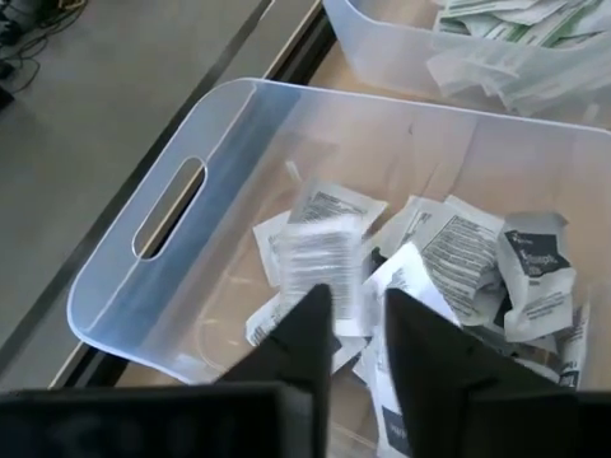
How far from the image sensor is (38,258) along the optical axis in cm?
150.4

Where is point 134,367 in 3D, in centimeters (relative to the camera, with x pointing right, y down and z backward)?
(-9.7, 7.9, -23.7)

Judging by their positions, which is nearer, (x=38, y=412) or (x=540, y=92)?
(x=38, y=412)

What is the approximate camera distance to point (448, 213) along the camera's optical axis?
0.19 meters

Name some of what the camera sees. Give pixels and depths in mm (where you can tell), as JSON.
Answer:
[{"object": "heap itself", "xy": [472, 275], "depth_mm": 166}, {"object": "square white packet", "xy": [320, 252]}]

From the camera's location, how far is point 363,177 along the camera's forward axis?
25.5 centimetres

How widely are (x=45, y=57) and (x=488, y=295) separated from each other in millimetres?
2632

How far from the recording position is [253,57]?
1697mm

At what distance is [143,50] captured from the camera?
6.431 feet

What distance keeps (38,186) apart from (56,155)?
0.501 feet

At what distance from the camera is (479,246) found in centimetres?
17.2

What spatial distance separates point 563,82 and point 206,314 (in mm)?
237

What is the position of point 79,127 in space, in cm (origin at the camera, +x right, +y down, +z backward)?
(-96.9, -43.5, -181.1)

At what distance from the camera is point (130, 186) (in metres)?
1.54

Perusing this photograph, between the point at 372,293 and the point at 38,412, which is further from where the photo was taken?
the point at 372,293

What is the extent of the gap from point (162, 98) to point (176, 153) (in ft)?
5.62

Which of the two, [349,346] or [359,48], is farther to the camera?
[359,48]

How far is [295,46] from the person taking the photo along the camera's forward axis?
0.31 m
